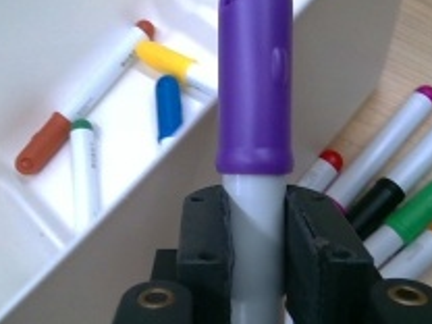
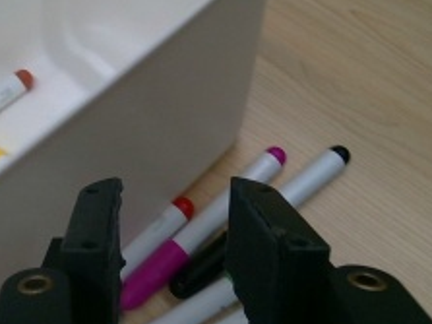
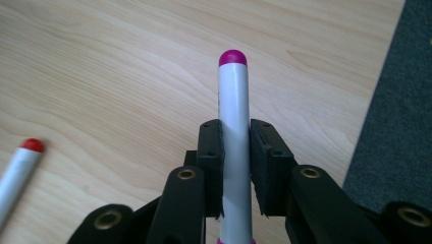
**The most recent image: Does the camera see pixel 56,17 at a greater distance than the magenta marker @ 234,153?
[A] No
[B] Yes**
B

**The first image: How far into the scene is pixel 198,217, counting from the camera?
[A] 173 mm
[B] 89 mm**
B

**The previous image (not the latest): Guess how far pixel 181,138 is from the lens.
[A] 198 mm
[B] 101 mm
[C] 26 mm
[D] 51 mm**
A

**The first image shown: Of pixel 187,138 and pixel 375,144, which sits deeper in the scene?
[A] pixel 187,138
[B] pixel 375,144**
B

